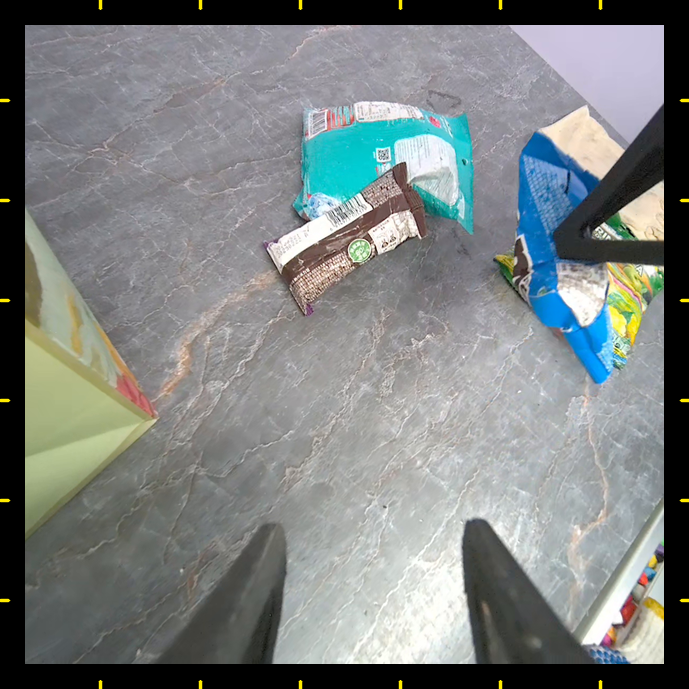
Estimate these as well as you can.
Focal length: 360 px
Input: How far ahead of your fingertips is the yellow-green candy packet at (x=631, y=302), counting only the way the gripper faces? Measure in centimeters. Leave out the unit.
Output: 22.7
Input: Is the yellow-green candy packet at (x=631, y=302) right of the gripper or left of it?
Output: right
